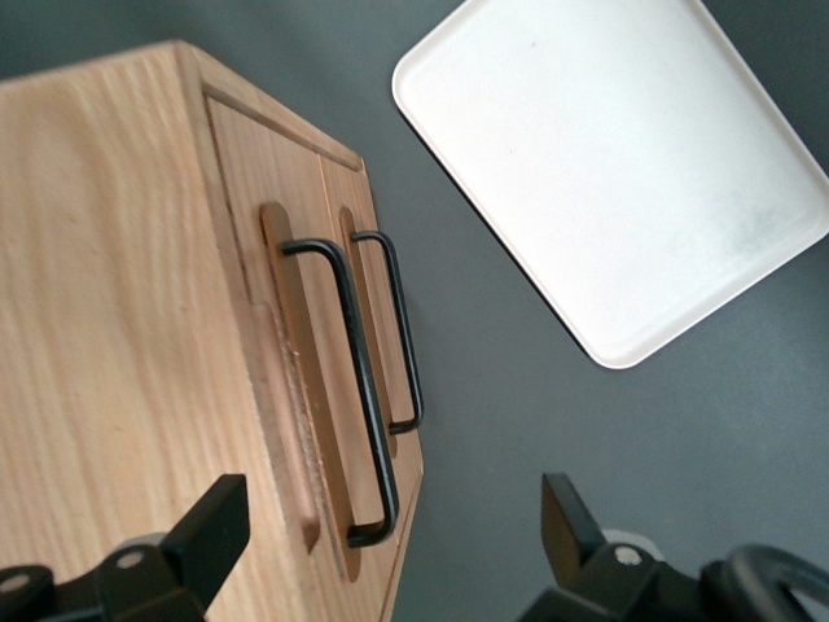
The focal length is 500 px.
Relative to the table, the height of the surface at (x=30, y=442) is 33.3 cm.
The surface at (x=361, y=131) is 0.0 cm above the table.
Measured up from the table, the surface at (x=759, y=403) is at 0.0 cm.
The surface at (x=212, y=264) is 33.4 cm above the table.
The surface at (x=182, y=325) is 33.4 cm above the table.
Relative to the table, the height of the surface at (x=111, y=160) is 33.2 cm.
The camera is 51.8 cm above the table.
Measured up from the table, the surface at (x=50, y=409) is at 33.3 cm.
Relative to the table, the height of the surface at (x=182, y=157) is 33.3 cm.
